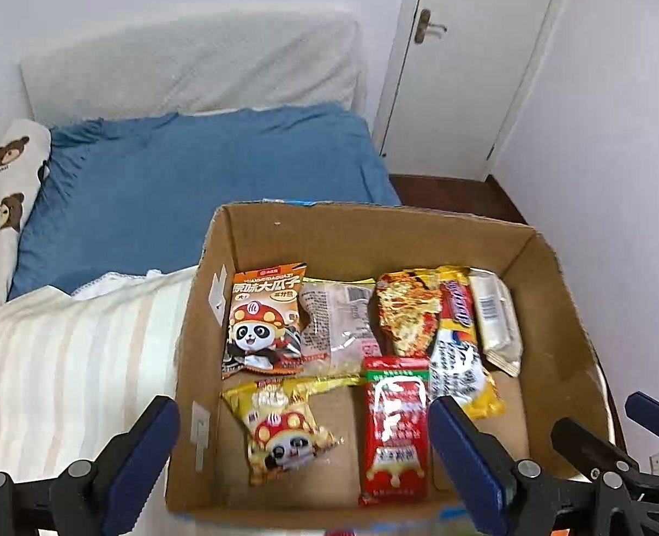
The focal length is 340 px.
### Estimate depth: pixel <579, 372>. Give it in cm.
It's 23.9 cm away.

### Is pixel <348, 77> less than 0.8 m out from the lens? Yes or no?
No.

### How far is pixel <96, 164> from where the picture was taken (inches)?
Pixel <96, 164> sits about 41.4 in away.

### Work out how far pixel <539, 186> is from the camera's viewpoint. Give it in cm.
It's roughly 165.4 cm from the lens.

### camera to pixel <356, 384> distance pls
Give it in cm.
Maybe 29.7 cm.

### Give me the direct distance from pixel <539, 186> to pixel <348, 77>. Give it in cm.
roughly 121.1 cm

